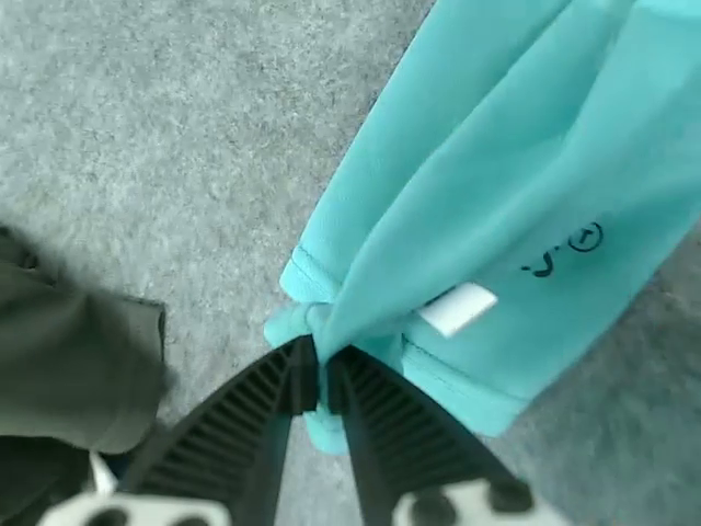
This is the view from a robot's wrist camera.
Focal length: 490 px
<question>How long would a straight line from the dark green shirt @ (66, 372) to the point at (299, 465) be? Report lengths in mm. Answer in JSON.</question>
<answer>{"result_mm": 110}</answer>
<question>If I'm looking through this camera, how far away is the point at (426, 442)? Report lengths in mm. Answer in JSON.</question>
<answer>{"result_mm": 91}</answer>
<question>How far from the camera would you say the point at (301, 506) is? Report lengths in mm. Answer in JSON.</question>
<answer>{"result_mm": 225}</answer>
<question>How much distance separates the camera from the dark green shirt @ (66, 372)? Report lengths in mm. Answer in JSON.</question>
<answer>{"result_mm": 217}</answer>
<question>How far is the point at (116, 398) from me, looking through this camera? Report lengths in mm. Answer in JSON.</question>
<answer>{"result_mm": 219}</answer>
